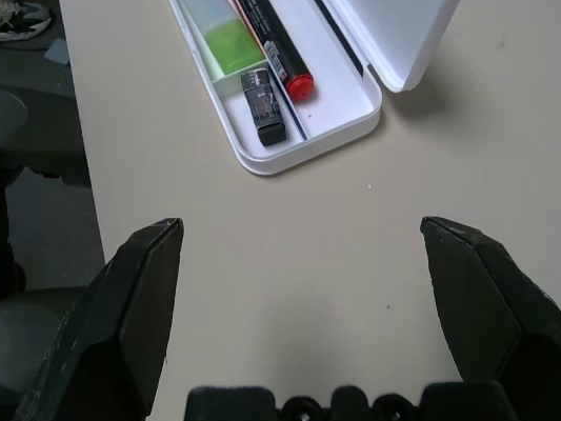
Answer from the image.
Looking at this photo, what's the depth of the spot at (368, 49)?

23.3 cm.

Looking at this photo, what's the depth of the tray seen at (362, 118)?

22.1 cm.

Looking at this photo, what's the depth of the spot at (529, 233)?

20.4 cm.

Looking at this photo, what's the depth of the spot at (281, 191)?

22.7 cm.

